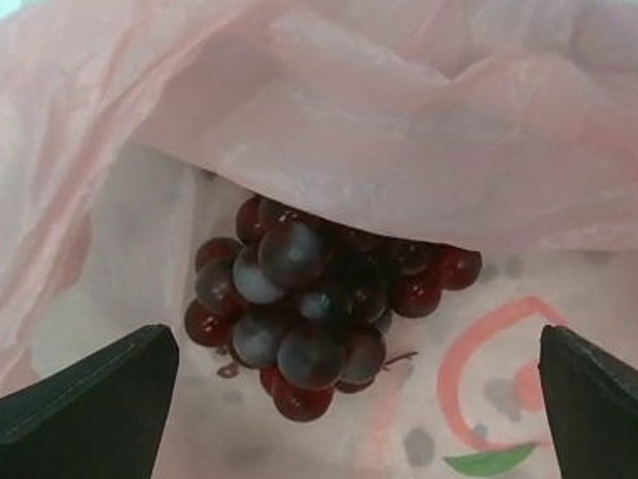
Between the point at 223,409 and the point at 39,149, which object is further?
the point at 223,409

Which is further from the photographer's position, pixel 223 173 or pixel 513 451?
pixel 513 451

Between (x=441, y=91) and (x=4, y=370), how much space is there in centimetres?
13.5

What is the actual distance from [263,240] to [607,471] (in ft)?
0.417

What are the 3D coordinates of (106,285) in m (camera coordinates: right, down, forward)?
(-0.084, 0.018, 0.271)

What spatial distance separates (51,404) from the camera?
10.1 cm

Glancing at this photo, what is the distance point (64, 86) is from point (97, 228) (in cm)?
11.2

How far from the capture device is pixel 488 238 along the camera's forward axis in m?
0.174

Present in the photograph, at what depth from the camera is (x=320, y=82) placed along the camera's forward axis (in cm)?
17.5

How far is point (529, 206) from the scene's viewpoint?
173 millimetres

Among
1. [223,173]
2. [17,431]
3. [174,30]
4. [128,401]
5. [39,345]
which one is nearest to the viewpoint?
[17,431]

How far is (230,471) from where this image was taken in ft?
0.878

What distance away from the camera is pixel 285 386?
8.17 inches

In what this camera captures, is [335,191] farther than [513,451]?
No

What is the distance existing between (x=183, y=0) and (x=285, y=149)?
1.80 inches

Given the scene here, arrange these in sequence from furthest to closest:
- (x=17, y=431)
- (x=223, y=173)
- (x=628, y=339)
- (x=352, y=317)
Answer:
(x=628, y=339), (x=352, y=317), (x=223, y=173), (x=17, y=431)

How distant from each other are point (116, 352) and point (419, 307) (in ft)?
0.420

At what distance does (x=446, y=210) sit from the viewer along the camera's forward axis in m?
0.175

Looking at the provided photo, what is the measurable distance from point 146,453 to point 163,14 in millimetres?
103

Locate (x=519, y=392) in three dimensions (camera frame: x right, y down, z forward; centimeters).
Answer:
(8.0, 6.1, 25.4)

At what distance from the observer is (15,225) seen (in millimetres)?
172

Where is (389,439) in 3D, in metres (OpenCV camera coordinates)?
(0.028, 0.080, 0.261)

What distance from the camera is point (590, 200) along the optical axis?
6.78 inches
